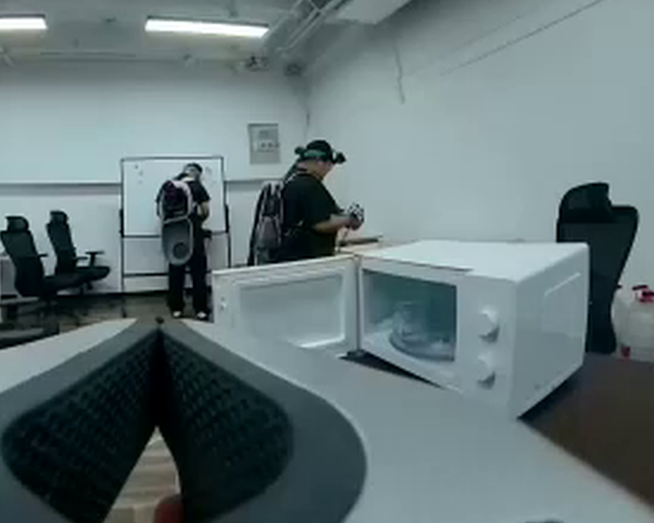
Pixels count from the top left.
In the depth comparison of the point at (224, 72) and the point at (127, 307), the closer one is the point at (127, 307).
From the look of it, the point at (162, 70) is 379 cm from the camera.
In this photo, of the point at (357, 10) and the point at (393, 148), the one closer to the camera is the point at (357, 10).
A string stretched from the point at (393, 148) to the point at (162, 70) would measure 298 cm.
The distance from the camera to the point at (431, 89) is 333 cm.
